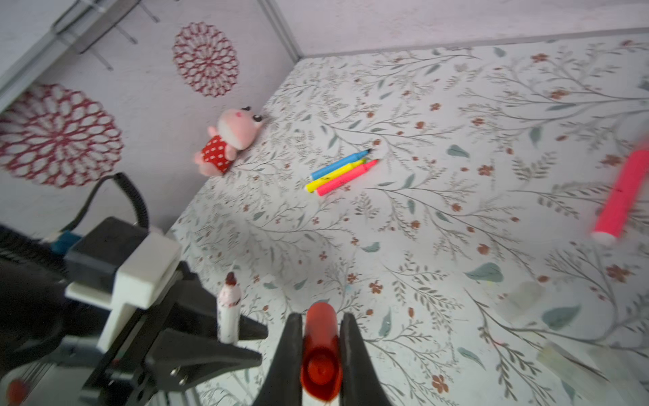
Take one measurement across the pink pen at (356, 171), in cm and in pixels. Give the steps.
Physical span ≈ 11.6 cm
Edge pixels: (317, 193), (378, 160)
Apparent span = √((378 − 317)² + (193 − 160)²) = 69 px
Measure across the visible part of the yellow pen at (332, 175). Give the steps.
Physical span ≈ 11.5 cm
Edge pixels: (306, 190), (363, 158)
Apparent span = √((363 − 306)² + (190 − 158)²) = 65 px
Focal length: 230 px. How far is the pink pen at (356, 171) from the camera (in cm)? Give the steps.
Distance from the camera = focal length × physical span / apparent span = 230 × 11.6 / 69 = 38.7 cm
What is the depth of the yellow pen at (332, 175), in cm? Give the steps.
Distance from the camera = focal length × physical span / apparent span = 230 × 11.5 / 65 = 40.7 cm
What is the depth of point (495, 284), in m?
0.236
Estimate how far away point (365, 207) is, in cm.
35.5
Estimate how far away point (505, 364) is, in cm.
20.6
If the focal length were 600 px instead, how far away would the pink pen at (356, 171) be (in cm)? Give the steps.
Distance from the camera = focal length × physical span / apparent span = 600 × 11.6 / 69 = 100.9 cm
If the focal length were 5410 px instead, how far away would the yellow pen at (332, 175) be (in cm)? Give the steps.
Distance from the camera = focal length × physical span / apparent span = 5410 × 11.5 / 65 = 957.2 cm
